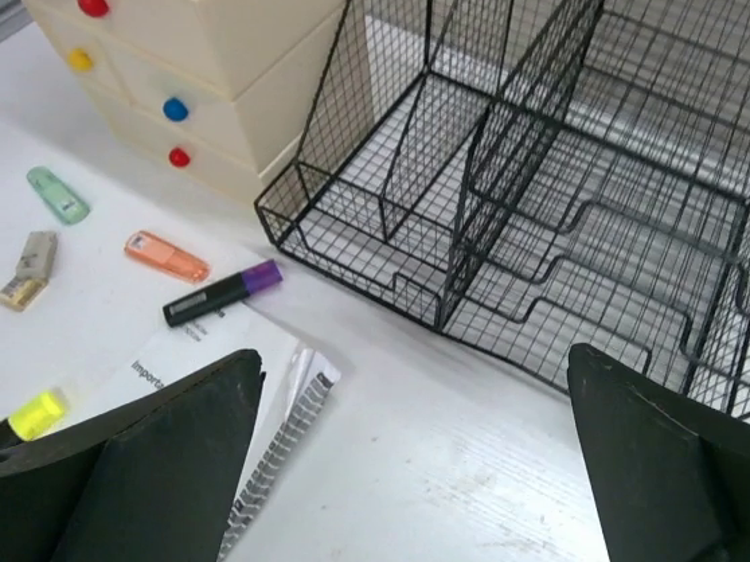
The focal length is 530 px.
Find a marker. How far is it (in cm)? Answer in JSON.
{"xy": [239, 285], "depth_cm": 46.9}
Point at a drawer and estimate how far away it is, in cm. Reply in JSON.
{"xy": [219, 22], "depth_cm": 33.7}
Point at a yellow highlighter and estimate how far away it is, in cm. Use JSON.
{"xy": [46, 409], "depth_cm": 41.6}
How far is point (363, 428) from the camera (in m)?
0.435
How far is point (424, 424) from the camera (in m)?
0.438
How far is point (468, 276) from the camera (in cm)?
49.7
